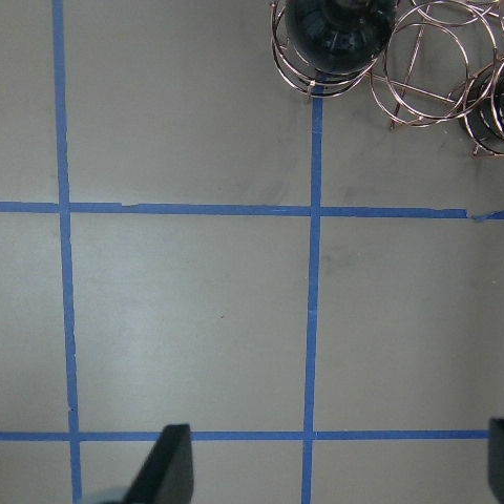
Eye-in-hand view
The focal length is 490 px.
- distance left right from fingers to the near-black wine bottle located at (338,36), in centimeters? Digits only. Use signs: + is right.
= 1
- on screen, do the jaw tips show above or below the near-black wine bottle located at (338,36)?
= below
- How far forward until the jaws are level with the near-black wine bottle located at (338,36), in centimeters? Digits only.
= 15
